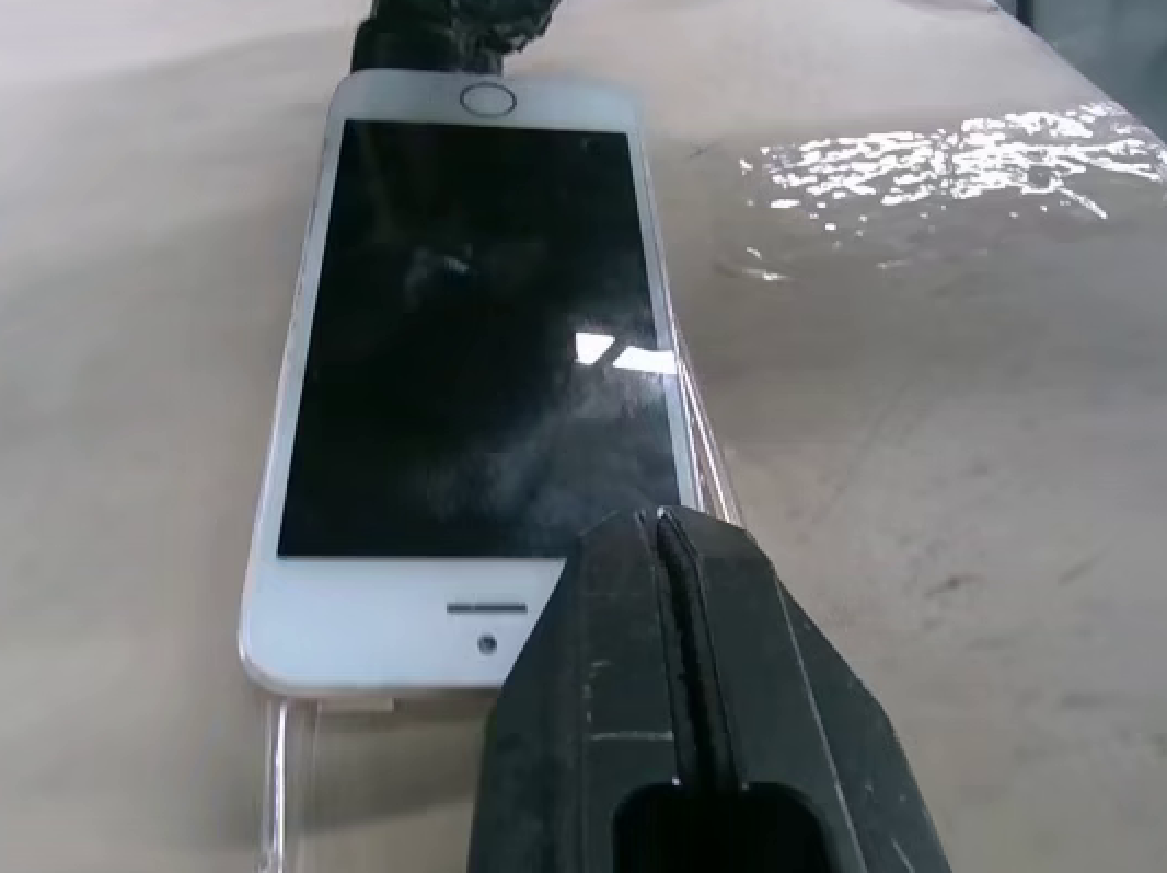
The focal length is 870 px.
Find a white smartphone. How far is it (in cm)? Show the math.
Pixel: (482, 401)
Endpoints: (282, 364), (686, 428)
Apparent span = √((686 - 282)² + (428 - 364)²) = 409 px
Actual span ≈ 5.7 cm
Depth = focal length · actual span / apparent span = 870 · 5.7 / 409 = 12.1 cm
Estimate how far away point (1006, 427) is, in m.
0.13
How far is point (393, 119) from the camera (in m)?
0.15
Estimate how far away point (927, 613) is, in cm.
10.9
